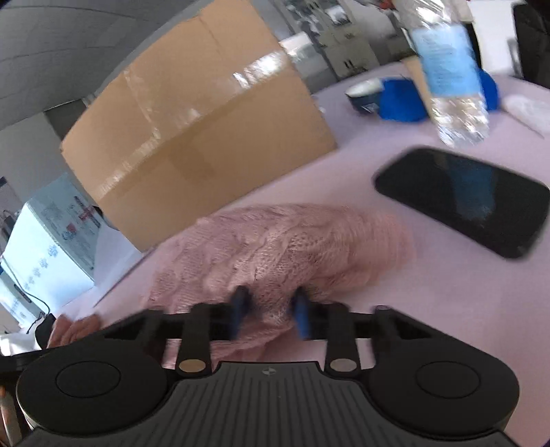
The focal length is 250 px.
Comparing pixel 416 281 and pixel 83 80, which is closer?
pixel 416 281

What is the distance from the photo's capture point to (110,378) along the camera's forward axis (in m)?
0.046

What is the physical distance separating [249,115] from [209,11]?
16.9cm

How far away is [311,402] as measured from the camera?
0.147 feet

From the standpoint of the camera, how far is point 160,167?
14.94 inches

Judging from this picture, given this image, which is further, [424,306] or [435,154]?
[435,154]

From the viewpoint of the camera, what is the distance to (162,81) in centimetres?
30.4

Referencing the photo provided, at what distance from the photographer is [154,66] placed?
11.41 inches

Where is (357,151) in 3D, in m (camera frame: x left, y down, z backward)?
(-0.121, -0.106, -0.319)

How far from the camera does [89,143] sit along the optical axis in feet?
1.153

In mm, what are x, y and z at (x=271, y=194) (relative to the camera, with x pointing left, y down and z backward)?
(-6, -50, -357)

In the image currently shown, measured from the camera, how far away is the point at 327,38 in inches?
100.78

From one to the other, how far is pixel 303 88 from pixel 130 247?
1.693 feet

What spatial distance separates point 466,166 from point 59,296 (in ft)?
3.110

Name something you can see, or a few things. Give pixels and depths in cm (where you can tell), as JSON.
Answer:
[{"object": "brown cardboard box", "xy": [206, 138], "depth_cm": 35.4}, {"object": "black phone", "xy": [464, 199], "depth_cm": 15.0}, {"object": "water bottle", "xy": [450, 69]}, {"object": "pink knit sweater", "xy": [285, 248]}]

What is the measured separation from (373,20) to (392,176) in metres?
3.618

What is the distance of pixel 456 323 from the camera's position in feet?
0.338

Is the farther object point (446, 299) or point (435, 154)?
point (435, 154)
